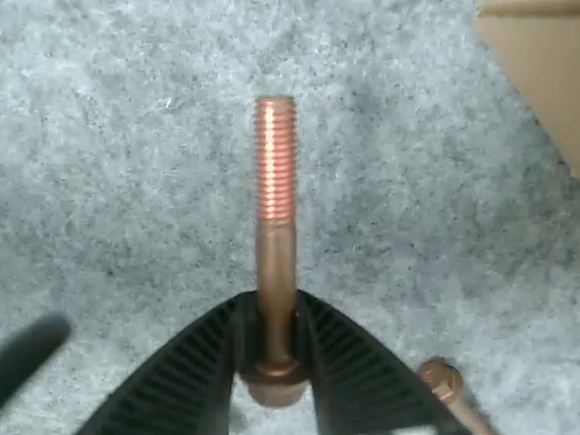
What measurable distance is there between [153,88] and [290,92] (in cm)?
4.4

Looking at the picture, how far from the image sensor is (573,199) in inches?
6.57

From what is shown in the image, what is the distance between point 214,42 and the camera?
14.3 cm

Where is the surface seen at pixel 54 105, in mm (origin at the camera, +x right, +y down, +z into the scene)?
(-76, -36, 150)

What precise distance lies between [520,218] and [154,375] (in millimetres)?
139

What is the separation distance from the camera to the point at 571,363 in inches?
7.83

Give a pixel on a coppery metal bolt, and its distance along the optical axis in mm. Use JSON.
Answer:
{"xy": [275, 217], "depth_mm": 111}

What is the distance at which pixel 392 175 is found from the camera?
161mm

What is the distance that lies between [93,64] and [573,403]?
242 millimetres

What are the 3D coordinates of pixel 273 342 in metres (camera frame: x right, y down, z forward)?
(-0.004, 0.032, 0.116)

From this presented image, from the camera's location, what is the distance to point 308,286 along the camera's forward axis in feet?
0.594

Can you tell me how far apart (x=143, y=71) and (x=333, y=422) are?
0.118 m

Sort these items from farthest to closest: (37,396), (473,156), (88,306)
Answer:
1. (37,396)
2. (88,306)
3. (473,156)

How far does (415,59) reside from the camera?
0.146 meters

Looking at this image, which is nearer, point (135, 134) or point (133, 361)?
point (135, 134)

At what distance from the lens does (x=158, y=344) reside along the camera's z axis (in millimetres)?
192

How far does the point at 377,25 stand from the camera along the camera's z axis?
141mm

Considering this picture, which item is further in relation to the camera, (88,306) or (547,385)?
(547,385)
